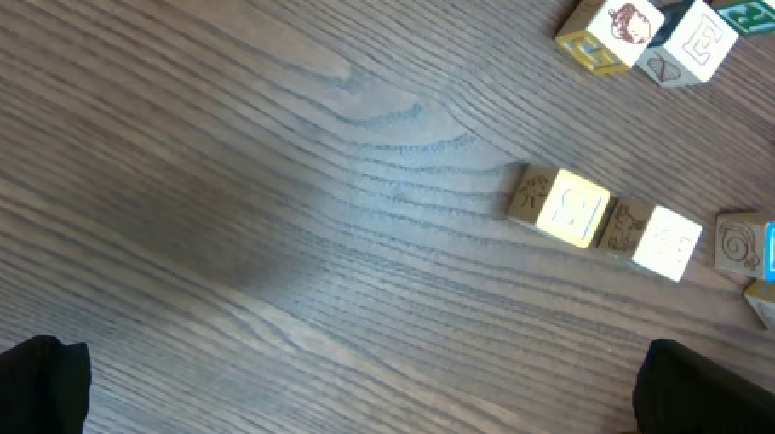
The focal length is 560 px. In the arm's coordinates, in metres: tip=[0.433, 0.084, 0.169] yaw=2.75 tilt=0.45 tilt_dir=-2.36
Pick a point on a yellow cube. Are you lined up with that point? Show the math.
Yellow cube: pixel (561, 201)
Spot straight below the gripper: (272, 227)
Gap right in the image: about 0.133 m
Gap up in the image: about 0.015 m
Image right, in the arm's axes = (cos(yaw), sin(yaw)) = (cos(2.75), sin(2.75)) = (-0.924, 0.382)
Image up, in the arm's axes = (-sin(yaw), cos(yaw)) = (-0.382, -0.924)
Move = gap right * image right + gap up * image up = 0.133 * (-0.924, 0.382) + 0.015 * (-0.382, -0.924) = (-0.129, 0.037) m
Goal = tip + move = (0.433, 0.084) + (-0.129, 0.037) = (0.304, 0.121) m
Distance to move = sqrt((-0.129)^2 + 0.037^2) = 0.134 m
Lined up (within 0.02 m)? 0.134 >= 0.02, so no
